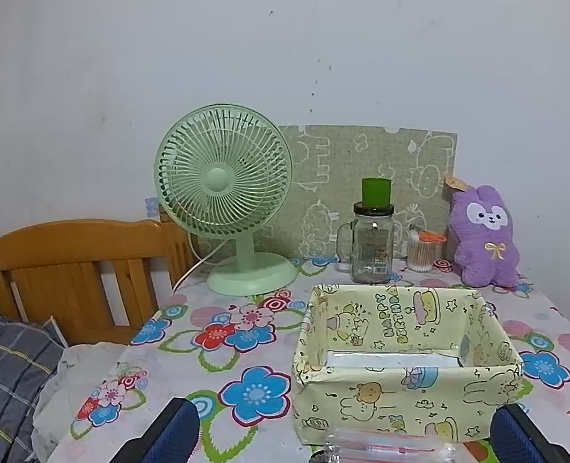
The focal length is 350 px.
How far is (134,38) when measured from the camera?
2.228ft

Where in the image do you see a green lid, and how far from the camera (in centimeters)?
(376, 192), 58.7 centimeters

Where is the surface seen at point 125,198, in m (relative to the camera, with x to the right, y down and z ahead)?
(-0.382, -0.093, 0.785)

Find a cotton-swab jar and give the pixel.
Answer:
[423, 249]

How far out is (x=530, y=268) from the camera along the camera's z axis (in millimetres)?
702

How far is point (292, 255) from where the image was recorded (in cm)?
77.8

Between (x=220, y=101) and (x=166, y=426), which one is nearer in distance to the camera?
(x=166, y=426)

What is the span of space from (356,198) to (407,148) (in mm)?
150

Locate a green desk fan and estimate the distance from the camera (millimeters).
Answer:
[224,198], 523 millimeters

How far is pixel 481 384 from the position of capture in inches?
9.00

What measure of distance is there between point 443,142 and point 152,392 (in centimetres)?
68.4

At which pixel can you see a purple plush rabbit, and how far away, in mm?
(487, 238), 581 mm

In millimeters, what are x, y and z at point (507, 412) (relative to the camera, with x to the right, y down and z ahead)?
(68, 54, 82)

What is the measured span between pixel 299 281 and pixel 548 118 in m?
0.66

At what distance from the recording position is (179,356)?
441mm

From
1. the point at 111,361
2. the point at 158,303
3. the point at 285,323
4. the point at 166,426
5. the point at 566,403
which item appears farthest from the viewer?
the point at 158,303

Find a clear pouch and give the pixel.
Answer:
(388, 452)

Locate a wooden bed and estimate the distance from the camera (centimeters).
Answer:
[71, 273], 83.2 centimeters

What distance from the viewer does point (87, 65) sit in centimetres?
70.5

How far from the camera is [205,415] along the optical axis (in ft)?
1.09

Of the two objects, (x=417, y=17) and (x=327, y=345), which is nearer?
(x=327, y=345)

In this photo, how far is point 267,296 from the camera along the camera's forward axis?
59.7 cm

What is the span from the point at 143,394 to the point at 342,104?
61.2 centimetres
